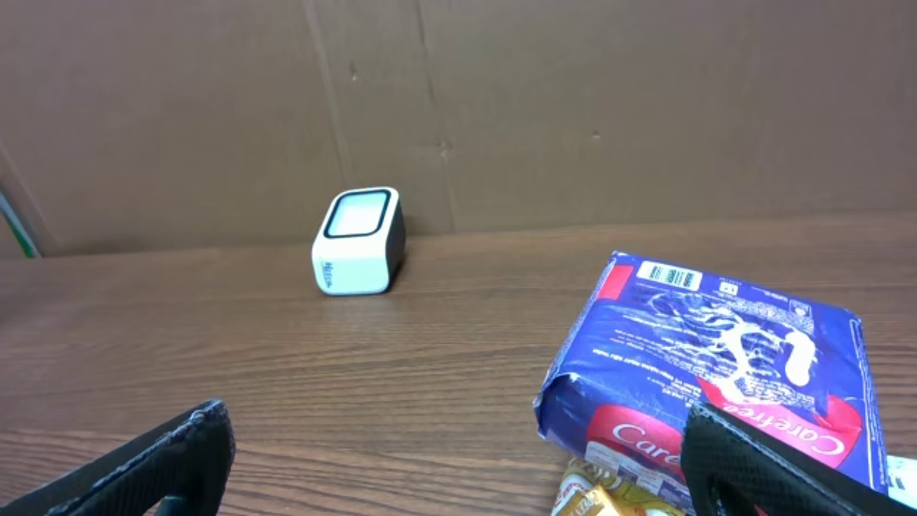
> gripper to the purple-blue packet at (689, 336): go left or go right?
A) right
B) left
A
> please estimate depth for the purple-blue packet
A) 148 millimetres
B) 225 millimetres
B
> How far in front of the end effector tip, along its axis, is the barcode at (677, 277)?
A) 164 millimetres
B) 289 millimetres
A
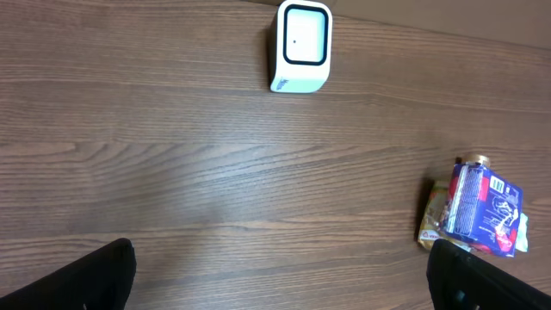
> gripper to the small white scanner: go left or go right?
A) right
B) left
A
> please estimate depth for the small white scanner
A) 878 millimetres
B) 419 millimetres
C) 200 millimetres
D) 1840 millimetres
B
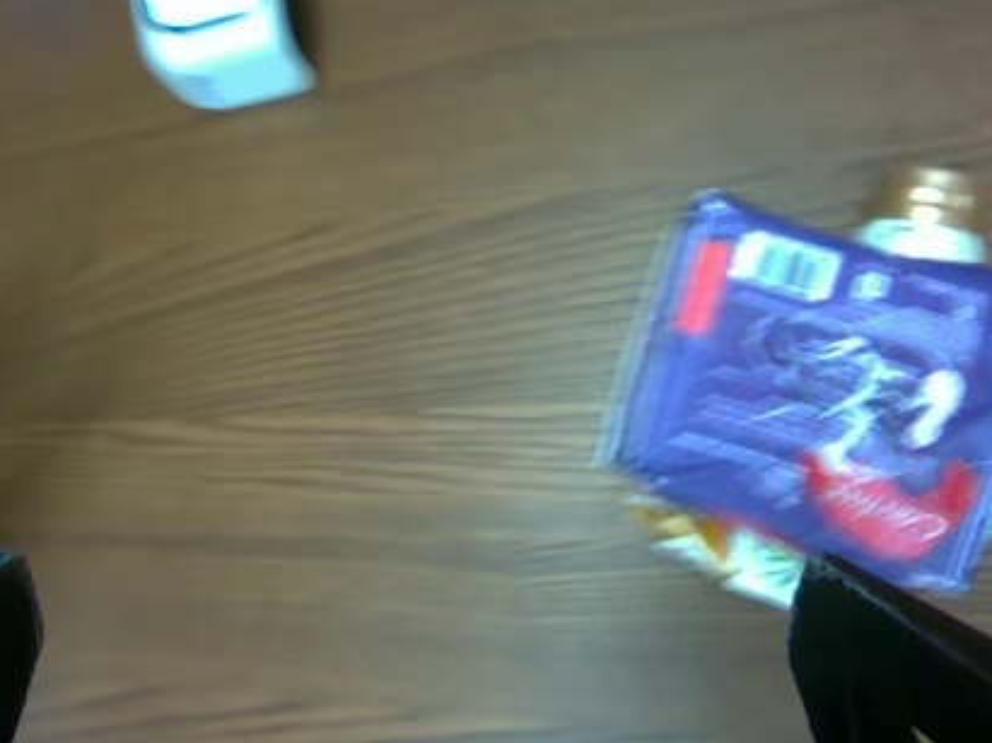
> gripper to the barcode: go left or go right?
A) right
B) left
A
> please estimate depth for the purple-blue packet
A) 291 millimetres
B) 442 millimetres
A
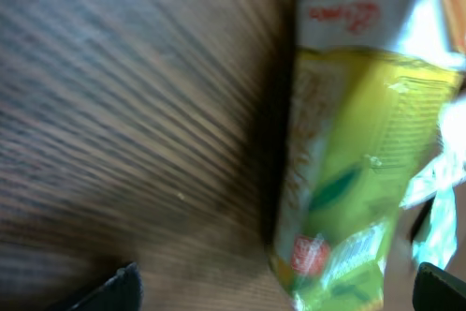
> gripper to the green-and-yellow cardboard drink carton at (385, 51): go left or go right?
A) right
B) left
A
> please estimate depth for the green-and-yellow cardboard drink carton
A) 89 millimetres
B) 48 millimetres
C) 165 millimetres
A
